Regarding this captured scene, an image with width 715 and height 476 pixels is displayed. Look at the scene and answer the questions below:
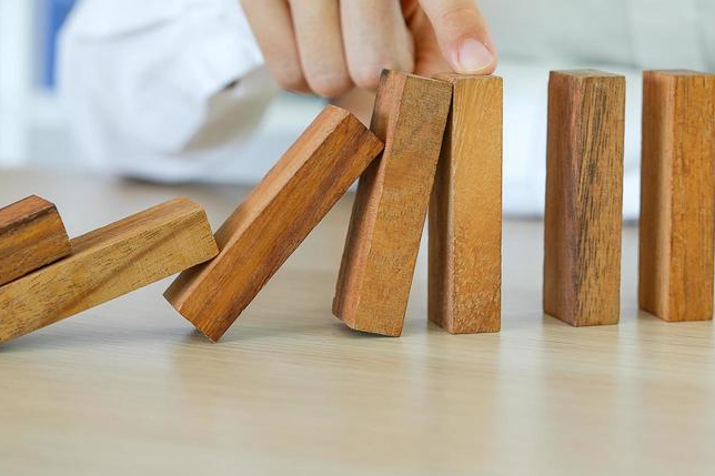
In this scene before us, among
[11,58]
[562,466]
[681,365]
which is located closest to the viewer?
[562,466]

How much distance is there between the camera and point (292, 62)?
0.66m

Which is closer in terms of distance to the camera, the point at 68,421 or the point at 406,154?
the point at 68,421

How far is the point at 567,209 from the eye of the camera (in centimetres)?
49

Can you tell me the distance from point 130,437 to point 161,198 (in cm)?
46

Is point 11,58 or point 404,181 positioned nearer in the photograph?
point 404,181

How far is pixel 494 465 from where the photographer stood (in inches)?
13.6

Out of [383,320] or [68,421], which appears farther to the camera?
[383,320]

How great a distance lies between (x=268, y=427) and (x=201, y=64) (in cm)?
46

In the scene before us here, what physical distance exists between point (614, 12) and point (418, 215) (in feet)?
1.65

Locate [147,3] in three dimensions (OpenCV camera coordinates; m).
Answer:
(-0.14, -0.16, 0.84)

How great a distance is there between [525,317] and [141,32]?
16.9 inches

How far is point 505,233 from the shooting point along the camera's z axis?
732 millimetres

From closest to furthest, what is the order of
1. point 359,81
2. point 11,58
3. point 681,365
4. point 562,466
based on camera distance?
point 562,466 → point 681,365 → point 359,81 → point 11,58

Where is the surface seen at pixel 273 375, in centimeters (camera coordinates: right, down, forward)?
(-3, 5, 43)

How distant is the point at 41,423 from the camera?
1.25 ft

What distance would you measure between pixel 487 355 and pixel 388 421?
0.09 meters

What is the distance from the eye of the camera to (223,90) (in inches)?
32.3

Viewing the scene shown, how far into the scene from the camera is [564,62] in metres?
0.95

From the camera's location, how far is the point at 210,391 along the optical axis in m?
0.41

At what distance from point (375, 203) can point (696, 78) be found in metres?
0.14

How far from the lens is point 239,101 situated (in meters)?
0.86

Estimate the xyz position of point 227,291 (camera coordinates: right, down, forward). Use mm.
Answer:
(-50, 20, 478)
